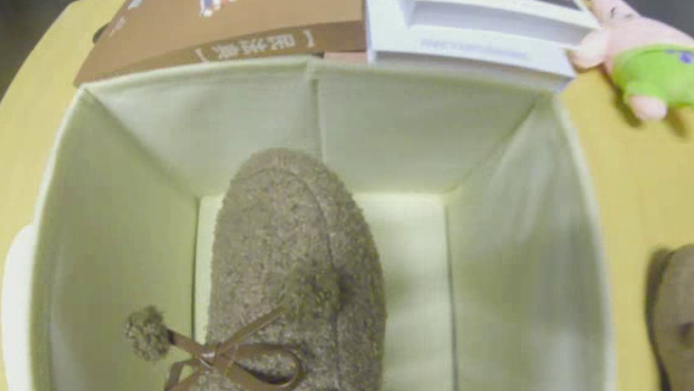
Can you tell how far the point at 174,188 is from the camera, in centimeters? -> 24.5cm
Estimate how far from the lens the point at 410,379 is. Give it in centimeters. -> 24.3cm
The point at 423,113 further away than the point at 409,171? Yes or no? -> No
Compare the depth of the point at 381,124 and the point at 368,166. Which is farther? -> The point at 368,166
So how far is the point at 174,188 from the point at 409,171, in centimeters? -> 15.0cm
how far away is the point at 443,45 from the camera in this shot
Give it in centimeters. -> 28.4cm
